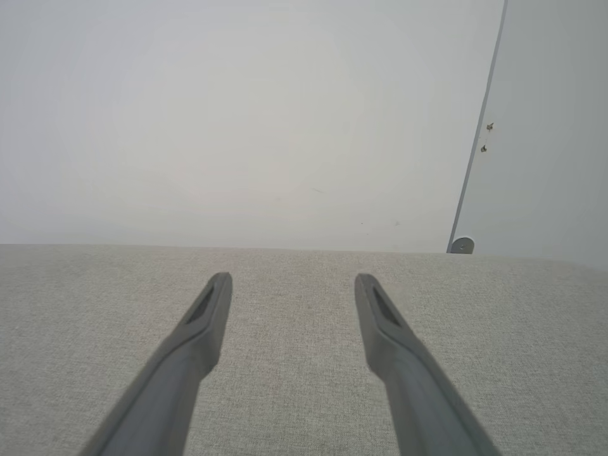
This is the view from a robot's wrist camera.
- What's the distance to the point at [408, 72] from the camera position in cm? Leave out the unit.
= 48.3
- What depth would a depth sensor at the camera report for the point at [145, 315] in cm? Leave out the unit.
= 30.2
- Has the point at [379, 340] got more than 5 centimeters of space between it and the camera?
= yes
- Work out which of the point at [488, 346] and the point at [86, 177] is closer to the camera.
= point at [488, 346]
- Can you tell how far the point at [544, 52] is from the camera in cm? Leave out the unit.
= 48.7
